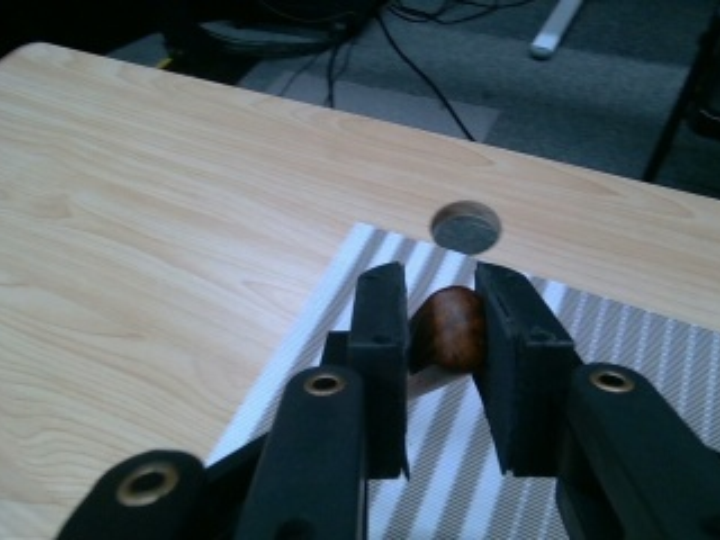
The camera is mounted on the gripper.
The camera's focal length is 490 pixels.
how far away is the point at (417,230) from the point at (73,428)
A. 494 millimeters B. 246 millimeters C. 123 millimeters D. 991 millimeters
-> B.
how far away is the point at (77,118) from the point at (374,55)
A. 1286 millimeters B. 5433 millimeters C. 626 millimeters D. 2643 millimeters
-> A.
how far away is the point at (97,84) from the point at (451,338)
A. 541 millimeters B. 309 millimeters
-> A.
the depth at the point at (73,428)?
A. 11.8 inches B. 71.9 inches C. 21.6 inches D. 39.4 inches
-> A.
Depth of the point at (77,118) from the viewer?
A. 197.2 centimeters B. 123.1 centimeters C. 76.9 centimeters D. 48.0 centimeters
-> D.
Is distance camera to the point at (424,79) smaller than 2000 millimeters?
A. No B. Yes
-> B.
